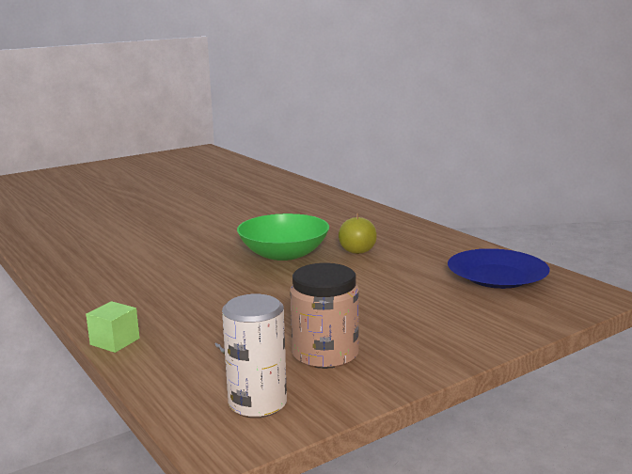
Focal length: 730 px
1. Judge whether the can at <255, 355> lies more than 100 centimetres away from the camera. Yes or no?
No.
2. If I drew a straight line from the block at <113, 326> to the bowl at <283, 232>, how long would it be (cm)? A rough figure will do. Write numbers in words.
Forty-six centimetres.
3. how much further back is the spot at pixel <53, 351> compared to the bowl at <283, 232>
(Unit: cm) A rough figure will do. Write numbers in words.
Seventy-three centimetres.
4. Compute the depth of the plate at <498, 267> in camera coordinates. (Unit: cm) A rough figure will do. Write numbers in words.
One hundred nineteen centimetres.
5. Is the spot at pixel <314, 244> at a shallower depth than the block at <113, 326>? Yes or no?
No.
